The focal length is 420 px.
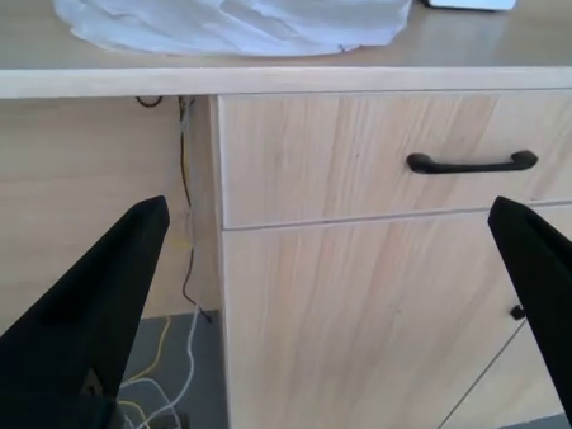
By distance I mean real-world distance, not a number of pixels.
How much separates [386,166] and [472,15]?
7.67 inches

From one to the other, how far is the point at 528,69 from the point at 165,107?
63.6cm

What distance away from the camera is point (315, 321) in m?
0.522

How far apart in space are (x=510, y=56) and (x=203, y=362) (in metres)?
1.006

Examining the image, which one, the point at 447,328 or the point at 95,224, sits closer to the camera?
the point at 447,328

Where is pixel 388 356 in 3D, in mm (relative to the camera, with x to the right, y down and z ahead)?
(156, 214, 625)

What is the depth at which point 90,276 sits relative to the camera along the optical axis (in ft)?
0.309

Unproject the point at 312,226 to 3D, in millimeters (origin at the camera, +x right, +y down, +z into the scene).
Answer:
(27, 12, 409)

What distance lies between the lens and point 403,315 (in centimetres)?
55.5

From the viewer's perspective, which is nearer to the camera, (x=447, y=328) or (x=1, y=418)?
(x=1, y=418)

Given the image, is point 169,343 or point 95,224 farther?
point 169,343

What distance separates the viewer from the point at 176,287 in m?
1.128

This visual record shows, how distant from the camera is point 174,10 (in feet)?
0.914

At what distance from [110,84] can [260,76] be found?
3.88 inches

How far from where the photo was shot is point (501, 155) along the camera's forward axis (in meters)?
0.393

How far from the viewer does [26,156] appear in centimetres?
82.5

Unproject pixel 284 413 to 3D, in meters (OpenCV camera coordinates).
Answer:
(0.000, 0.326, 0.685)

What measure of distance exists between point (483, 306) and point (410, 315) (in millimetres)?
118

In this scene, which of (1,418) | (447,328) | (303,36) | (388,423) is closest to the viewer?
(1,418)

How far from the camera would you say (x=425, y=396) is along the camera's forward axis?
0.768m

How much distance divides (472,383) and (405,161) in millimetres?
593

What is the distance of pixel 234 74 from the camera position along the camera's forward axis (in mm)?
293

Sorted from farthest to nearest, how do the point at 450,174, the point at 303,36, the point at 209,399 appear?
the point at 209,399 → the point at 450,174 → the point at 303,36
